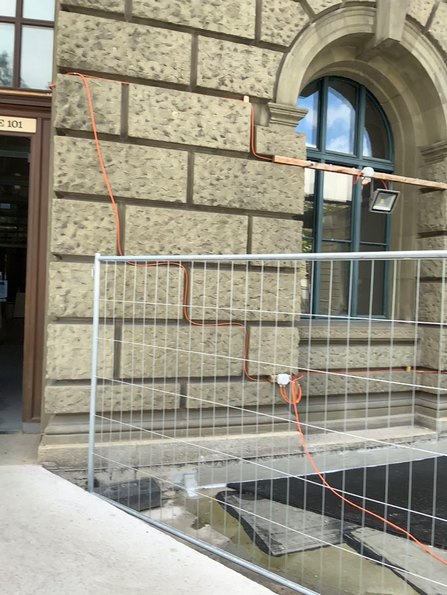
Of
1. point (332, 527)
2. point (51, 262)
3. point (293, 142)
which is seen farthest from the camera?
point (293, 142)

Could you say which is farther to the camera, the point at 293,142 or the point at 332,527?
the point at 293,142

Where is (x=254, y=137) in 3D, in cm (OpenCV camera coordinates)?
(27, -145, 452)

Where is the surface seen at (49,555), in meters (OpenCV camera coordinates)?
(-0.98, 1.45, 2.76)

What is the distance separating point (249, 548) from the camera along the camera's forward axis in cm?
338

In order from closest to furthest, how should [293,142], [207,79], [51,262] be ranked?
[51,262] → [207,79] → [293,142]

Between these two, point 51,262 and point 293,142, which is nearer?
point 51,262

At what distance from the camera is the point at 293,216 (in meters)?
4.68

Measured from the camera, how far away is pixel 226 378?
4457mm

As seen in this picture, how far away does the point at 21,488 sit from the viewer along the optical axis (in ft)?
11.4

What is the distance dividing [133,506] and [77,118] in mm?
3124

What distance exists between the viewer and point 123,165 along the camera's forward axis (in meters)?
4.16

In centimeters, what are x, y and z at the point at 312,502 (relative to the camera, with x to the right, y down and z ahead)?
(72, 170, 409)

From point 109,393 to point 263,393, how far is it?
4.60 feet

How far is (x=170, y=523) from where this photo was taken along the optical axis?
3.65m

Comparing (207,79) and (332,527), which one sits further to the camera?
(207,79)

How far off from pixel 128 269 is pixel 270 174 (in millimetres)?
1579

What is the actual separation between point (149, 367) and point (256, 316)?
1.07 meters

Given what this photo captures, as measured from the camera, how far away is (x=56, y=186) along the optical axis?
159 inches

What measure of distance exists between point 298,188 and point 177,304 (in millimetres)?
1599

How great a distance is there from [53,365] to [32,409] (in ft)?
2.20

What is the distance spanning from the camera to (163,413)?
4.29 m

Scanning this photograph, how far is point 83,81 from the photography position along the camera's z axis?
405 cm
